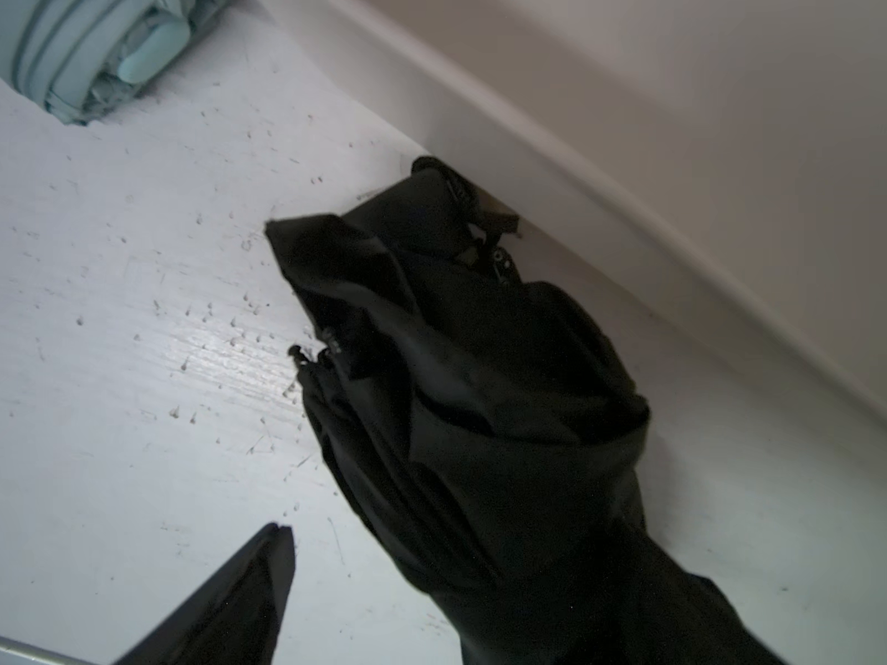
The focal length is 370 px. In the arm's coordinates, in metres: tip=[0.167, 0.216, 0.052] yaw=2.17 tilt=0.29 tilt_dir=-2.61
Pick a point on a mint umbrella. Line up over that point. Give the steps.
Mint umbrella: pixel (83, 51)
Where the gripper would land: (445, 451)
Error right in the image ~ -0.089 m
Error up in the image ~ 0.112 m
Image right, in the arm's axes = (cos(yaw), sin(yaw)) = (cos(2.17), sin(2.17)) = (-0.564, 0.826)
Image up, in the arm's axes = (-sin(yaw), cos(yaw)) = (-0.826, -0.564)
Move = error right * image right + error up * image up = -0.089 * (-0.564, 0.826) + 0.112 * (-0.826, -0.564) = (-0.042, -0.137) m
Goal = tip + move = (0.167, 0.216) + (-0.042, -0.137) = (0.125, 0.079) m
Distance to move = sqrt((-0.042)**2 + (-0.137)**2) = 0.143 m
Lined up to begin with (within 0.02 m)? 0.143 >= 0.02, so no
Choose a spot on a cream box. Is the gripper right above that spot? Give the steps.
Cream box: pixel (718, 172)
Where the gripper would land: (445, 451)
Error right in the image ~ 0.091 m
Error up in the image ~ 0.094 m
Image right, in the arm's axes = (cos(yaw), sin(yaw)) = (cos(2.17), sin(2.17)) = (-0.564, 0.826)
Image up, in the arm's axes = (-sin(yaw), cos(yaw)) = (-0.826, -0.564)
Move = error right * image right + error up * image up = 0.091 * (-0.564, 0.826) + 0.094 * (-0.826, -0.564) = (-0.129, 0.022) m
Goal = tip + move = (0.167, 0.216) + (-0.129, 0.022) = (0.038, 0.238) m
Distance to move = sqrt((-0.129)**2 + 0.022**2) = 0.131 m
Lined up (within 0.02 m)? 0.131 >= 0.02, so no
